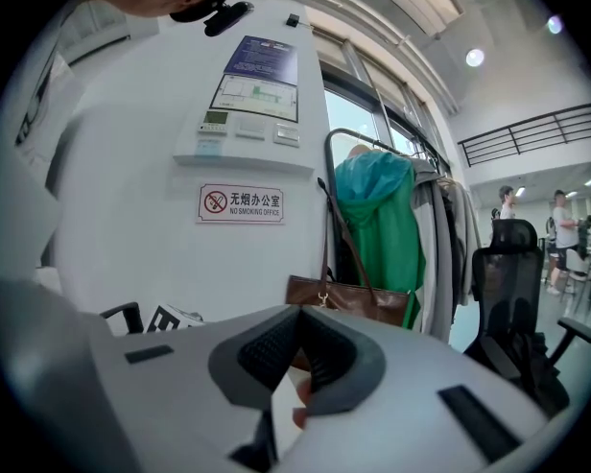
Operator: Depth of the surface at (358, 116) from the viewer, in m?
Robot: It's about 1.157 meters away.
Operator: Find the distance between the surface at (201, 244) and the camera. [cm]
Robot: I'd say 35.7 centimeters.
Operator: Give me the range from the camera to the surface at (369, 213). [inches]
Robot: Close to 18.0 inches.
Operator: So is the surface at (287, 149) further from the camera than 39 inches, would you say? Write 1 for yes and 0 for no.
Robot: 0
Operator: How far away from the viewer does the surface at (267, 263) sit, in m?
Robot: Around 0.421 meters.
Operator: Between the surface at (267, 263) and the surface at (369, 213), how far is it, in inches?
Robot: Around 14.8 inches.
